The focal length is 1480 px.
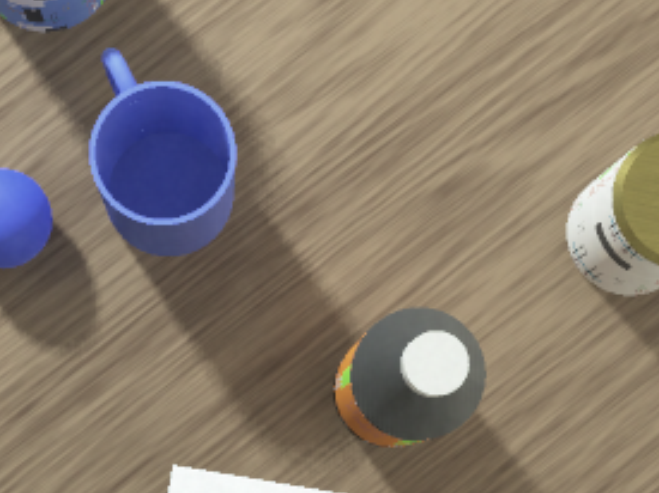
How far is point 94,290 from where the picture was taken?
0.865 metres

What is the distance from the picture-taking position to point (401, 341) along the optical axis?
713 mm

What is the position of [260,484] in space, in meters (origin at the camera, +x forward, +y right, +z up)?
(0.698, -0.033, -0.114)

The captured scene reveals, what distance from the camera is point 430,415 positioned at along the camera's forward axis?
71.5 cm

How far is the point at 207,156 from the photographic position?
0.879 metres

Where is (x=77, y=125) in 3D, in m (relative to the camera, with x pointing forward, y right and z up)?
(0.880, -0.150, 0.072)

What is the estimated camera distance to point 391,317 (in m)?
0.739

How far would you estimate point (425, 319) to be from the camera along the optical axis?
72.9 centimetres

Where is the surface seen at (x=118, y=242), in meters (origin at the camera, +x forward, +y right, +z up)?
(0.870, -0.125, 0.002)

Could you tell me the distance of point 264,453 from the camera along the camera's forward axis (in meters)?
0.856

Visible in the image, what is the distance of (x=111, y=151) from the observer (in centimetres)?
84.2

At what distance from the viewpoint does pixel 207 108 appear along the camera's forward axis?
79.4cm
